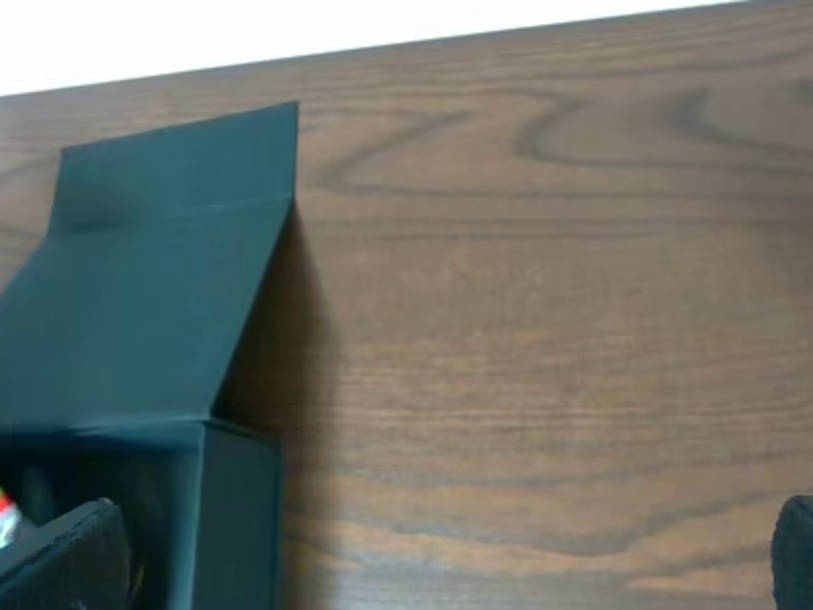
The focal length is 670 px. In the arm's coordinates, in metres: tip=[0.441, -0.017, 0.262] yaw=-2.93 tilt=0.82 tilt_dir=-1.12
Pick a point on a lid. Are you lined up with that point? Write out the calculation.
Lid: at (99, 349)
Where the gripper would land if it went straight down: (568, 560)
Gap right in the picture ≈ -0.253 m
Gap up in the picture ≈ 0.110 m
Picture right, in the arm's axes = (cos(yaw), sin(yaw)) = (cos(-2.93), sin(-2.93)) = (-0.978, -0.210)
Picture up, in the arm's axes = (-sin(yaw), cos(yaw)) = (0.210, -0.978)
Move = gap right × picture right + gap up × picture up = -0.253 × (-0.978, -0.210) + 0.110 × (0.210, -0.978) = (0.271, -0.054) m
Target = tip + move = (0.441, -0.017) + (0.271, -0.054) = (0.712, -0.071) m
Length of the move = √(0.271² + (-0.054)²) = 0.276 m
Lined up (within 0.02 m)? 0.276 ≥ 0.02, so no
